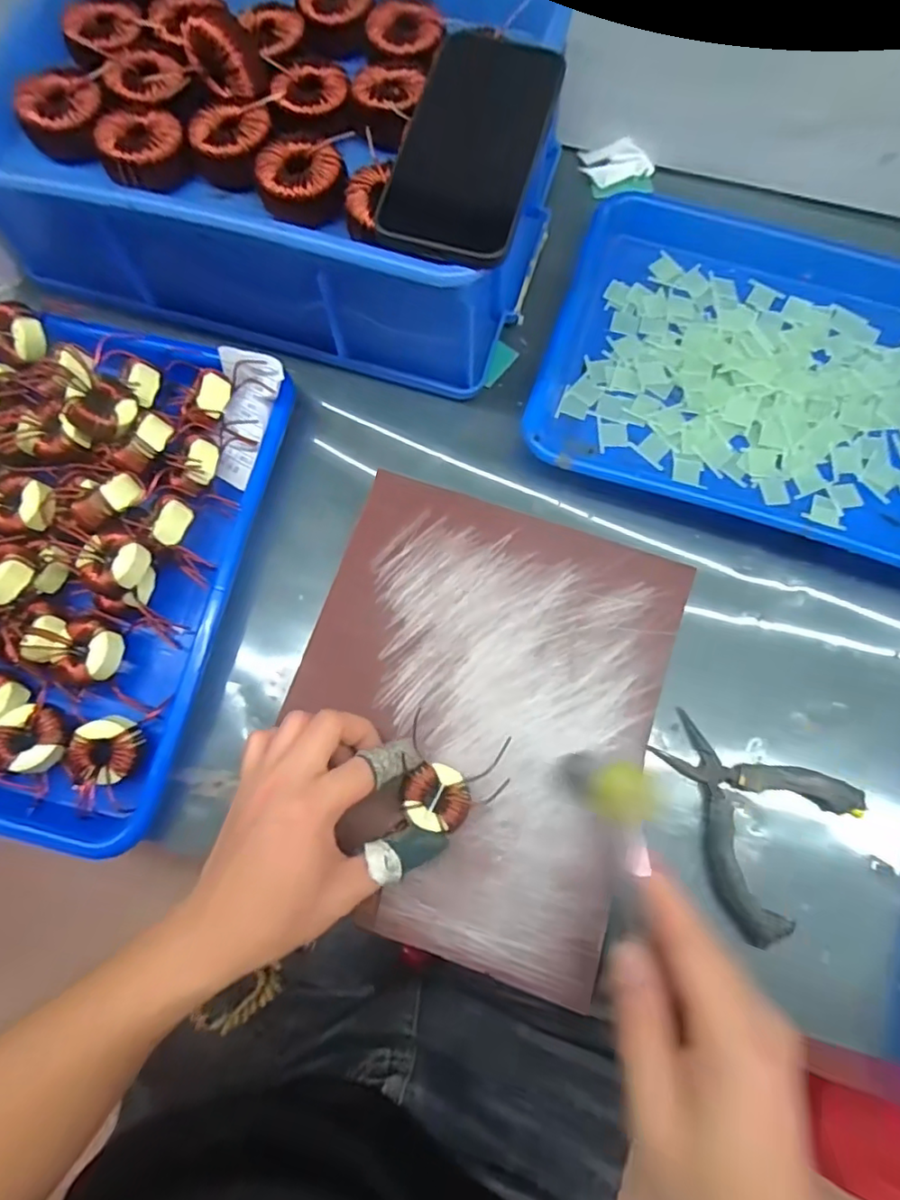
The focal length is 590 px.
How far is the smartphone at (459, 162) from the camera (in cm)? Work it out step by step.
Edges: (507, 37), (433, 259)
Actual size parallel to the image plane ≈ 12.8 cm
Apparent size = √((507 − 433)² + (259 − 37)²) = 234 px
Depth = focal length × actual size / apparent size = 590 × 12.8 / 234 = 32.3 cm
